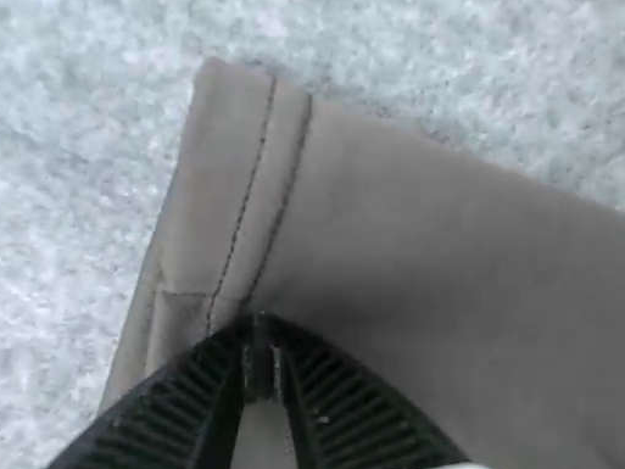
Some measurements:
Prompt: Distance of the point at (557, 45) from the lens, in inches? Just the number.
Response: 4

Prompt: I want to know how far the point at (361, 439) is from the camera. (in inches) Just the number.
Response: 3

Prompt: At what distance from the camera does the point at (0, 345) appear, in inches? Just the number.
Response: 5

Prompt: From the camera's point of view, is the point at (425, 168) more than 2 inches away? Yes or no?
Response: yes

Prompt: Could you estimate how far the point at (29, 39) is from the camera, in inches? Just the number.
Response: 4

Prompt: what's the real distance the point at (425, 168) to the point at (0, 345)
(in inches) Just the number.
Response: 4

Prompt: How far is the point at (111, 99) from me, looking through this camera, in inches? Just the number.
Response: 4

